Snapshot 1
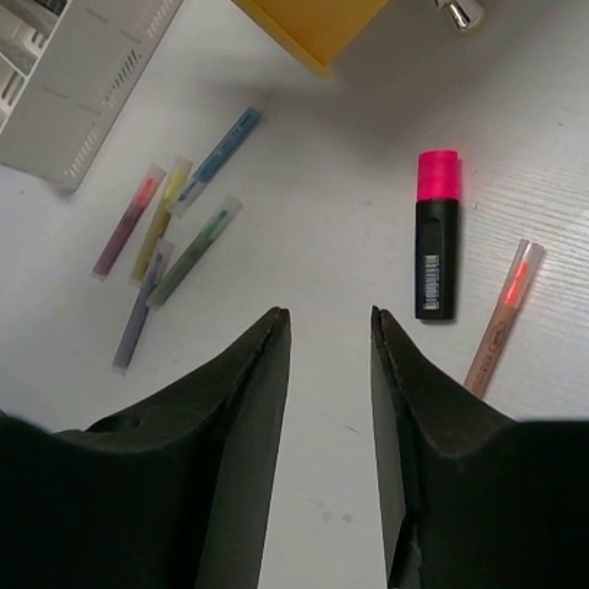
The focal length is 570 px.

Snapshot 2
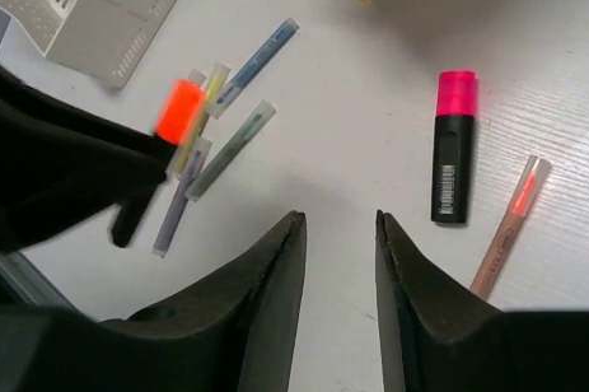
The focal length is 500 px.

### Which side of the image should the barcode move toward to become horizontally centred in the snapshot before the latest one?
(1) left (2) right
(1) left

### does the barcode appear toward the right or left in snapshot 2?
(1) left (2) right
(2) right

